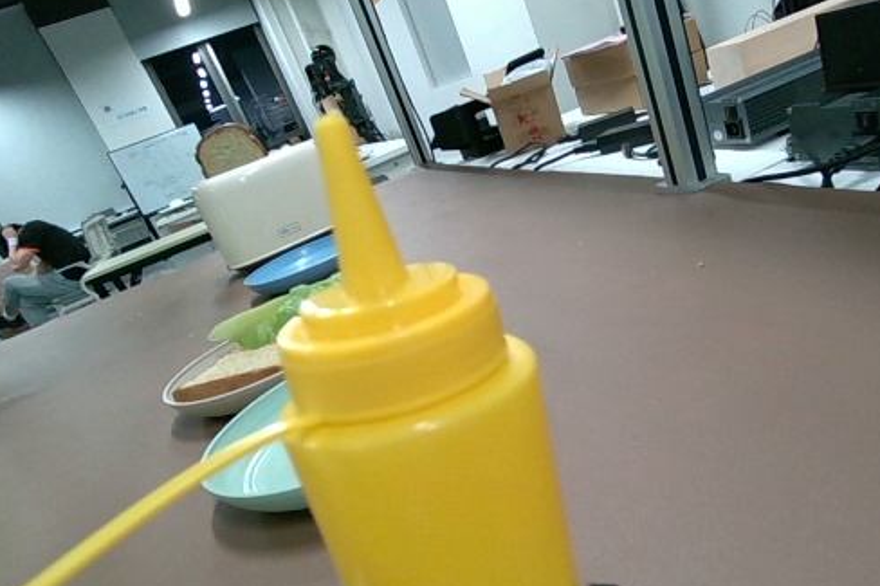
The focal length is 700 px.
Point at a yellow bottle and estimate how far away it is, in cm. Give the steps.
Position in the image: (426, 469)
Endpoints: (303, 484), (549, 436)
Span in the image = sqrt((549 - 303)^2 + (484 - 436)^2) = 251 px
Physical span: about 3.9 cm
Distance = focal length * physical span / span in the image = 700 * 3.9 / 251 = 10.9 cm
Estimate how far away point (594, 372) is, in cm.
41.5
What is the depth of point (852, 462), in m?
0.27
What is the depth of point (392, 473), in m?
0.10
